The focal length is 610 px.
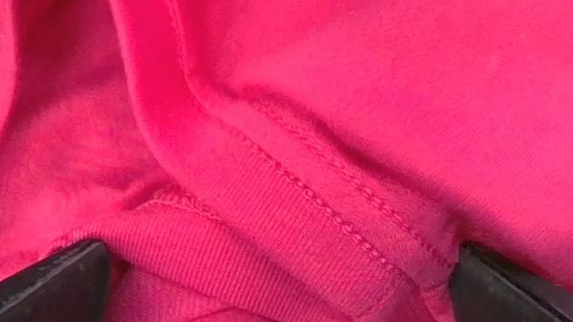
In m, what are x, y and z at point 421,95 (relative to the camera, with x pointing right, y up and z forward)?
(0.029, 0.014, 0.130)

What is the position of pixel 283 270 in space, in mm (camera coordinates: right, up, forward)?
(-1, -24, 130)

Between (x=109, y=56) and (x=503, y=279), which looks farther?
(x=109, y=56)

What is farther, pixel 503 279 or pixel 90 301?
pixel 90 301

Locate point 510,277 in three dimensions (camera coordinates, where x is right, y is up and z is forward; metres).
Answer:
(0.042, -0.022, 0.114)

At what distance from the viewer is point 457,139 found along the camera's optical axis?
12.8cm

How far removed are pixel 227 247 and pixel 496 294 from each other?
0.184 ft

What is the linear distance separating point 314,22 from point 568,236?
2.77 inches

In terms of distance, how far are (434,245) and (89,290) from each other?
7.6cm

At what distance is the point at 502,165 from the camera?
126 mm

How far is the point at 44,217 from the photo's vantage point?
0.15 meters

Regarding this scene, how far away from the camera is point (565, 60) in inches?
5.08

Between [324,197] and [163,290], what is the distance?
4.3cm

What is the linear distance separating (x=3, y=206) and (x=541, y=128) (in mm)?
128

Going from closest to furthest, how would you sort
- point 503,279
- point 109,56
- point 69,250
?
point 503,279, point 69,250, point 109,56

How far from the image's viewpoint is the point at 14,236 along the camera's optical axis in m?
0.15

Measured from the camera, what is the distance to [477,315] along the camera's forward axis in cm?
12.2

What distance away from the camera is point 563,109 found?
12.7cm

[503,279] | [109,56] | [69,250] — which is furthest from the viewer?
[109,56]

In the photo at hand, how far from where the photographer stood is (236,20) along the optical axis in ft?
0.47

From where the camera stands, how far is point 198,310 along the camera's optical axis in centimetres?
13.3
